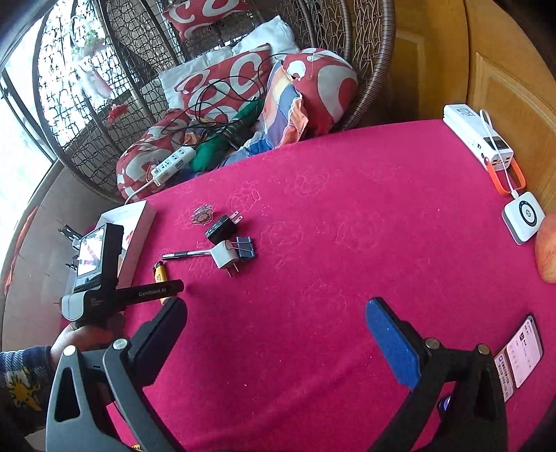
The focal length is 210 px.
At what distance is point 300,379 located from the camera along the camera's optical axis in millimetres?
188

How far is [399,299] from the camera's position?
193 mm

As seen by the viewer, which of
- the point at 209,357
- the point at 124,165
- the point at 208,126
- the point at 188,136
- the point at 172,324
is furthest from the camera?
the point at 208,126

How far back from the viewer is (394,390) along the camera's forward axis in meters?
0.147

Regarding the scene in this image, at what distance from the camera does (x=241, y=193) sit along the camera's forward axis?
1.184ft

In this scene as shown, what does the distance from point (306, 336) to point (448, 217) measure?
0.755 ft

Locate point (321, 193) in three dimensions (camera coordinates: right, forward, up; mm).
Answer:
(65, 299, 58)

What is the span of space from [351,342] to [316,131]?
335 mm

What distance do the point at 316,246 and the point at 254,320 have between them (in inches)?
4.65

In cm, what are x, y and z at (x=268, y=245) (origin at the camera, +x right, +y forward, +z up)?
(-1.0, 28.8, -1.5)

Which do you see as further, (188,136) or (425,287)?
(188,136)

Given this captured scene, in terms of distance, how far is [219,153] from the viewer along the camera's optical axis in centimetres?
50.3

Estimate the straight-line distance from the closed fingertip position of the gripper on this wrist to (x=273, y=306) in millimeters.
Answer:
124

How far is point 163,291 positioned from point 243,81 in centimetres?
70.7

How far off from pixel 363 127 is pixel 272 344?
383mm

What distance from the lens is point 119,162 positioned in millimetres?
503

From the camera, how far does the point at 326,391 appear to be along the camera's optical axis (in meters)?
0.173

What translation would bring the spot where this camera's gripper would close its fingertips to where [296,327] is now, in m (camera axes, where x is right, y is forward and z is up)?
(0.022, 0.092, -0.066)

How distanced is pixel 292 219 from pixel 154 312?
0.272 meters

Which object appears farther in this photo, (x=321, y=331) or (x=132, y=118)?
(x=132, y=118)

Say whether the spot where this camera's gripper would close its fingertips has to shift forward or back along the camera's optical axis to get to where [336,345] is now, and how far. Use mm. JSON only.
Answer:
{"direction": "forward", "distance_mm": 67}

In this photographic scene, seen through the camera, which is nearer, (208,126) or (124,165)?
(124,165)

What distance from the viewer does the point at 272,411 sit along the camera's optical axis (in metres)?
0.176

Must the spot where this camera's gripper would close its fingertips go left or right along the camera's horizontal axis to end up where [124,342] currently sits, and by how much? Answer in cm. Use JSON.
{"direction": "left", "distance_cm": 6.3}

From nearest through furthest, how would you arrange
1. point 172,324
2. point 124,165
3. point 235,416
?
point 172,324
point 235,416
point 124,165

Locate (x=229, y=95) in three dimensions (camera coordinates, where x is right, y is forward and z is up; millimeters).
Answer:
(-162, 628, 489)

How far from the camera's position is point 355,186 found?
0.934ft
